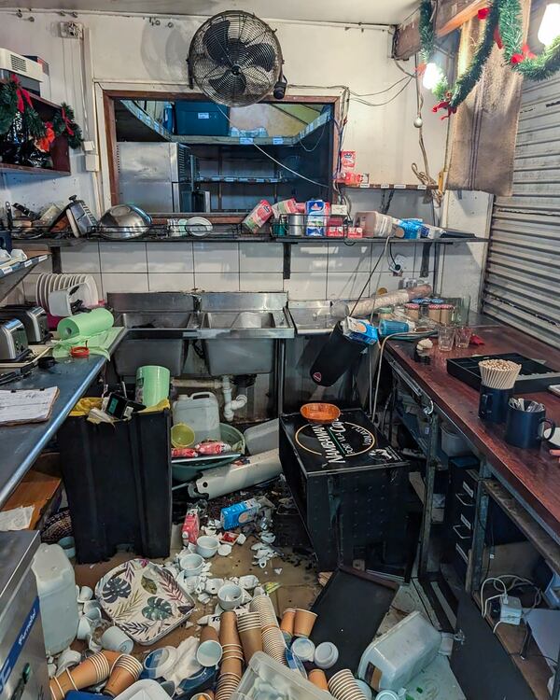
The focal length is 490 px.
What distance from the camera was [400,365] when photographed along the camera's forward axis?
91.3 inches

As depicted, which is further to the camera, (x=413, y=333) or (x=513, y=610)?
(x=413, y=333)

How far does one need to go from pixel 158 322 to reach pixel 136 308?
0.16 m

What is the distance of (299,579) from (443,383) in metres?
1.02

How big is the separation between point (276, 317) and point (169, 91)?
1438 millimetres

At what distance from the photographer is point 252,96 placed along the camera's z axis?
260 centimetres

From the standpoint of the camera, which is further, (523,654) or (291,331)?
(291,331)

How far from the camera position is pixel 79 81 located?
2789 millimetres

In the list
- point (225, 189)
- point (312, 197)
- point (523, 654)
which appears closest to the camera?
point (523, 654)

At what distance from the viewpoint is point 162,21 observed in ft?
9.02

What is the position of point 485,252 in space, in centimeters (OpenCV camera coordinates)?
(132, -63, 318)

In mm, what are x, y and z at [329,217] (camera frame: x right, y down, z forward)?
(284, -766, 2869)

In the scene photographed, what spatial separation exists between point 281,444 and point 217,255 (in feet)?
4.14

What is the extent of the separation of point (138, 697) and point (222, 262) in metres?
2.30

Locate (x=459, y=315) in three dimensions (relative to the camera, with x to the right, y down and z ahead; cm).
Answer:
(109, -21, 299)

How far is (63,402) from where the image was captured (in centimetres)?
173

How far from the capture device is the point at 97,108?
2846 millimetres

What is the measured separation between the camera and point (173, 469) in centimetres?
256

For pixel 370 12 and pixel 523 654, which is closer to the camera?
pixel 523 654

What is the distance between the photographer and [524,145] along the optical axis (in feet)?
8.70

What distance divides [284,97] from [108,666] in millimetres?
2866

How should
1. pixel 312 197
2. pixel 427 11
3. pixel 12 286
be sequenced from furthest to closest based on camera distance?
pixel 312 197 → pixel 12 286 → pixel 427 11

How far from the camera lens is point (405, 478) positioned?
202 centimetres
